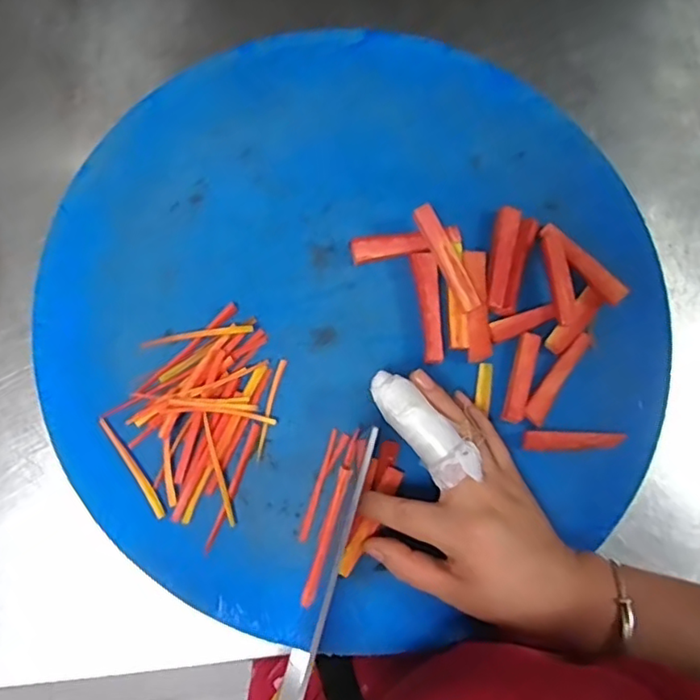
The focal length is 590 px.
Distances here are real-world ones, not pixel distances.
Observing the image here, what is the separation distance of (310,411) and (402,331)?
3.15 inches

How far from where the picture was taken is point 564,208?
0.414 metres

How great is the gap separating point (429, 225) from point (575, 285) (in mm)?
108

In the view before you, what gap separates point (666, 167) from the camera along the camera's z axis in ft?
1.768

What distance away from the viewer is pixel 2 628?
0.411m

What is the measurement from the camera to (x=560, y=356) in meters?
0.393

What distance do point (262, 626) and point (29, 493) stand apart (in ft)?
0.666

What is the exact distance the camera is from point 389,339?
1.274ft

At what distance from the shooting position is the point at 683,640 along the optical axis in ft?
1.019

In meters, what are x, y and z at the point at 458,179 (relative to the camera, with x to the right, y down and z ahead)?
(0.076, -0.119, 0.412)

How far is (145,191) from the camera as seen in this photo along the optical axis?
39.8cm

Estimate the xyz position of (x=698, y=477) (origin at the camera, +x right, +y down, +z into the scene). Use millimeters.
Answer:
(289, 106, 490)

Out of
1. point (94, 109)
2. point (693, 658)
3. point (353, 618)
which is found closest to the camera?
point (693, 658)

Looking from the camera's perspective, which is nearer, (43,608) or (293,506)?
(293,506)

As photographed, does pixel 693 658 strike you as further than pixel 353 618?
No

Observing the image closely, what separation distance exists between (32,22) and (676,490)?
641 mm

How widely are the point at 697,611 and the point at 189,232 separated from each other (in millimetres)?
377

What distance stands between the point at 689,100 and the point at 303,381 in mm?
457

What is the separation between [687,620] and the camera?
0.317m

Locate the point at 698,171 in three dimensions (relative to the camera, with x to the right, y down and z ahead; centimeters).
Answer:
(31.6, -16.2, 53.6)

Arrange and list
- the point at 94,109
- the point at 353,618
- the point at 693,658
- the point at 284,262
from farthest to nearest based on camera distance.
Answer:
the point at 94,109 → the point at 284,262 → the point at 353,618 → the point at 693,658

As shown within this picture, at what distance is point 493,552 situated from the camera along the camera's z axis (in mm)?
317

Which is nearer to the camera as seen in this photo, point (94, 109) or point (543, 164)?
point (543, 164)
